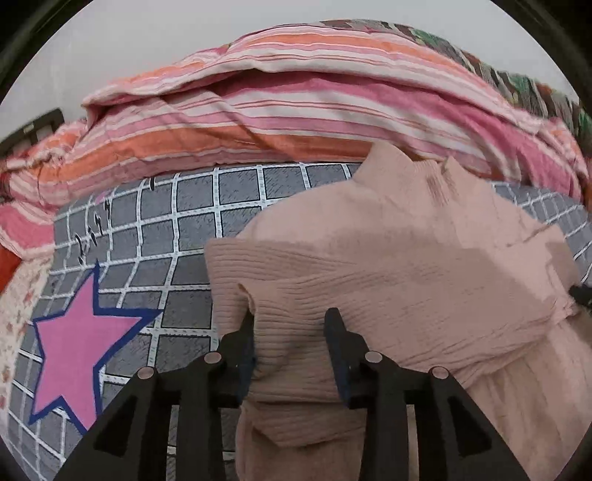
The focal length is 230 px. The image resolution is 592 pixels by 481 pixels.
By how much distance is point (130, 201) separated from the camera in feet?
0.61

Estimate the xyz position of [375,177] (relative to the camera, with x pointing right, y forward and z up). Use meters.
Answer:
(0.074, 0.184, 0.071)

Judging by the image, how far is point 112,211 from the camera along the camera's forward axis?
7.24 inches

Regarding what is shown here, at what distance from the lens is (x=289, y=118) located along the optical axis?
0.21 metres

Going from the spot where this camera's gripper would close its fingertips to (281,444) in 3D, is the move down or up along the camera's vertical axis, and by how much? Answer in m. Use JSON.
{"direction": "down", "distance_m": 0.051}

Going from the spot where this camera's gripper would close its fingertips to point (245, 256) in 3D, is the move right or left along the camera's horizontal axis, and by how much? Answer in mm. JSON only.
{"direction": "left", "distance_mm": 28}

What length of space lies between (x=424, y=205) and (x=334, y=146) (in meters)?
0.11

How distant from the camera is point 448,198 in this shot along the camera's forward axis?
185 mm

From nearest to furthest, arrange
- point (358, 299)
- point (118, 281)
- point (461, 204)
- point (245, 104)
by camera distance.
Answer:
point (358, 299) → point (118, 281) → point (461, 204) → point (245, 104)

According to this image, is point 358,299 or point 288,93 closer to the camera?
point 358,299

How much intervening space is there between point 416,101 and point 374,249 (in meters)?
0.19

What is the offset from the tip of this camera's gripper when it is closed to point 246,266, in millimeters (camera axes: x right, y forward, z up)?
(-27, 1, 29)

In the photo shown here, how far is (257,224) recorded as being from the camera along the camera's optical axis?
172 mm

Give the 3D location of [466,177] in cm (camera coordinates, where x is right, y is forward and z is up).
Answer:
(20.1, 19.4, 9.3)

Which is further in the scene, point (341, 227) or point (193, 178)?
point (193, 178)

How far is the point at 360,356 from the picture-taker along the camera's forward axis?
7.9cm

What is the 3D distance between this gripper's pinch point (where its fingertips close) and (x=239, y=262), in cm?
4.5

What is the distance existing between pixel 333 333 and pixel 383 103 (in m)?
0.24

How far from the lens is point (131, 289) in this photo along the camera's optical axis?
0.503 feet

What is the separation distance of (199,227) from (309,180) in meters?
0.11

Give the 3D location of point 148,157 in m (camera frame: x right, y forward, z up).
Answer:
(-0.183, 0.226, 0.126)

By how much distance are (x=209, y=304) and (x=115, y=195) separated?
17.3 cm

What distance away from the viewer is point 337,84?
0.615ft

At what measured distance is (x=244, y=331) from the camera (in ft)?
0.31

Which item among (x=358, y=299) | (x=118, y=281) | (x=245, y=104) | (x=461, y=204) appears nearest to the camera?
(x=358, y=299)

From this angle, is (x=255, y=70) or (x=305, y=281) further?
(x=255, y=70)

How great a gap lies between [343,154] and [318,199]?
0.290 ft
